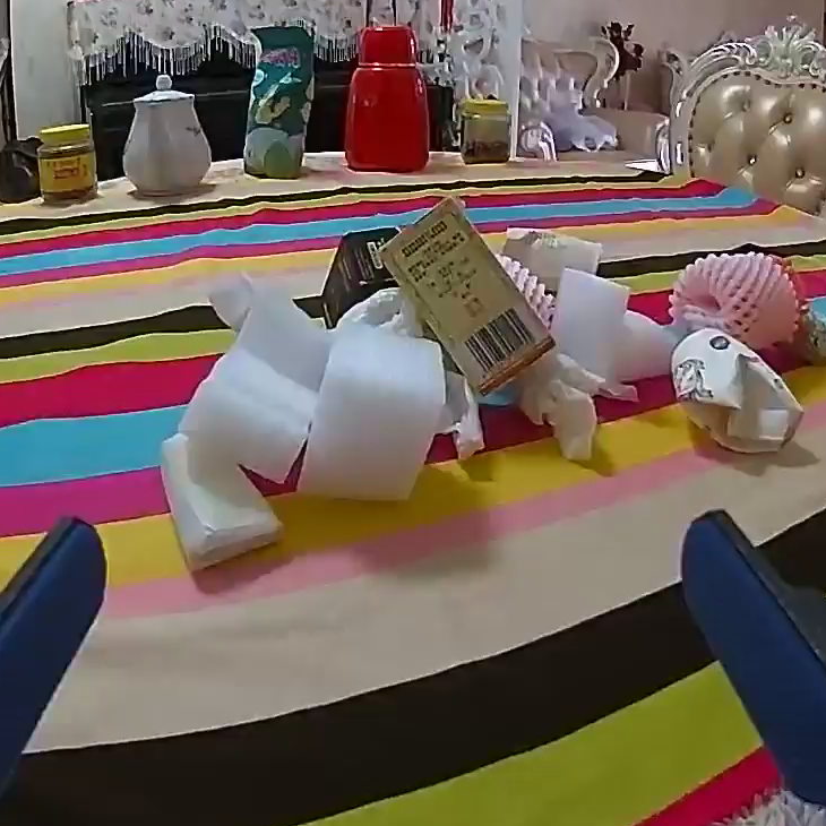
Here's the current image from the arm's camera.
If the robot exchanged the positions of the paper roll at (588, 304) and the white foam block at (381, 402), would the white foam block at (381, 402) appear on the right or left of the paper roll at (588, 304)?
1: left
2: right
2: right
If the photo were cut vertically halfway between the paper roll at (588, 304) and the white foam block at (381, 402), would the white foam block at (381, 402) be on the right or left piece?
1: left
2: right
1: left
